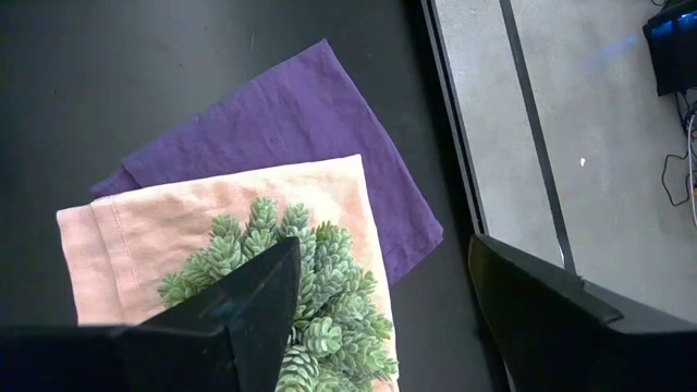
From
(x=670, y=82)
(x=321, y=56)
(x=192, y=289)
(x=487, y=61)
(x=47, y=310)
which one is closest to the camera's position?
(x=192, y=289)

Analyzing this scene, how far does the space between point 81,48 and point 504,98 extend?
1.896m

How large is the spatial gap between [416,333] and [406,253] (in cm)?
8.7

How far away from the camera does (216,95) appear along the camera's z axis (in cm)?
30.4

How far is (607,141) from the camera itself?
2.140m

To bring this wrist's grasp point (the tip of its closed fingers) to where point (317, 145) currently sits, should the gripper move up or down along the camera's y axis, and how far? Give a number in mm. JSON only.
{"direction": "up", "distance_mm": 66}

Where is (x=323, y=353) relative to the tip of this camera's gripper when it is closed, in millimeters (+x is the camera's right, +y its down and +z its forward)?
(-23, 62, 74)

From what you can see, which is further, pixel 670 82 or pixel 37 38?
pixel 670 82

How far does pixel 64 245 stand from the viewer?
25.2 cm

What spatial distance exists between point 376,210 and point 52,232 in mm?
256

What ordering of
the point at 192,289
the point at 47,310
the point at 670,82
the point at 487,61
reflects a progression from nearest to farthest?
the point at 192,289
the point at 47,310
the point at 487,61
the point at 670,82

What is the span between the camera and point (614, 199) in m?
2.112

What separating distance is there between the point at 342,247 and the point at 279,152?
0.132m

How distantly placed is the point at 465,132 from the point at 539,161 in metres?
1.745

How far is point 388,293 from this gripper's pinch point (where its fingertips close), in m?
0.246

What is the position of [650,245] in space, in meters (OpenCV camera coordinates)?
(1.904, 0.309, 2.207)

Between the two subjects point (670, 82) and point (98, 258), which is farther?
point (670, 82)

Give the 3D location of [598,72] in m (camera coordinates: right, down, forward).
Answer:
(1.546, -0.764, 2.167)

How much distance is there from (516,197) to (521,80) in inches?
25.21

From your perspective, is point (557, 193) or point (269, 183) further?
point (557, 193)

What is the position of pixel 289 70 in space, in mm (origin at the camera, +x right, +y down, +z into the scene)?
(-54, -116, 325)

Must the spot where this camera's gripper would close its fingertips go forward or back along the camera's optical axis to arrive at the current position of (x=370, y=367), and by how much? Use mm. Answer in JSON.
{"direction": "forward", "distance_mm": 86}

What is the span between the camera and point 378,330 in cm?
21.1

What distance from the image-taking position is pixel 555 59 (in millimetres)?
2012

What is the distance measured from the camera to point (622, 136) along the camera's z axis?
7.235 ft

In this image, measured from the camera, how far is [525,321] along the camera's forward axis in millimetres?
78

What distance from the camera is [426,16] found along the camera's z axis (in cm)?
38.9
